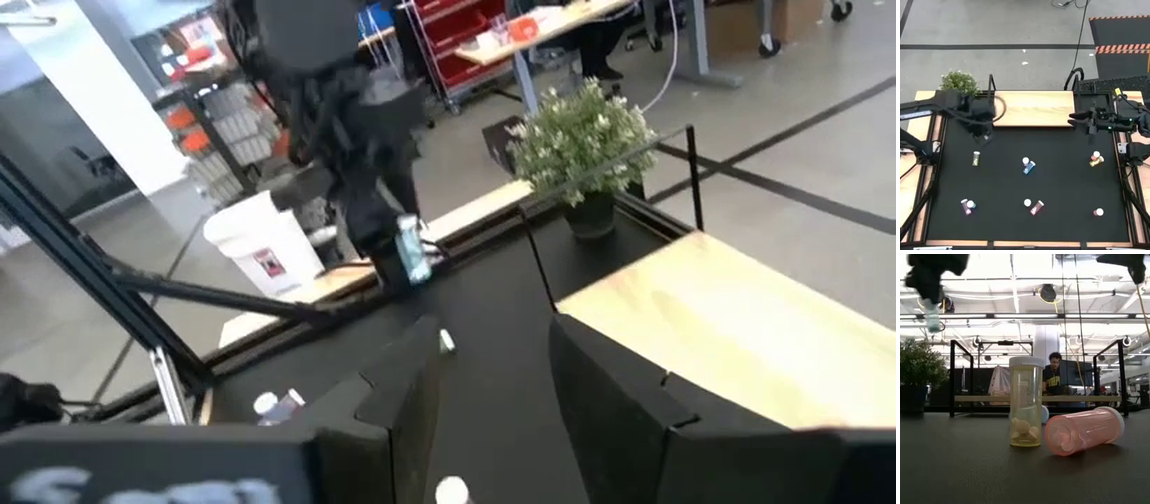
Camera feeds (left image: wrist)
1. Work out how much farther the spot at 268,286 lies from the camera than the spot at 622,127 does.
1939 millimetres
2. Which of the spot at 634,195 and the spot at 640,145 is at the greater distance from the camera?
the spot at 634,195
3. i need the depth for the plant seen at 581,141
552 millimetres
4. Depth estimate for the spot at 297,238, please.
2455 millimetres
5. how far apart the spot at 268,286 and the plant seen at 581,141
2283 millimetres
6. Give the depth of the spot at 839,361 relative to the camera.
351 millimetres
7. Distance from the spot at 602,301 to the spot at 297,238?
2200 millimetres
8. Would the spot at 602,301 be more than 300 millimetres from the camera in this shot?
yes
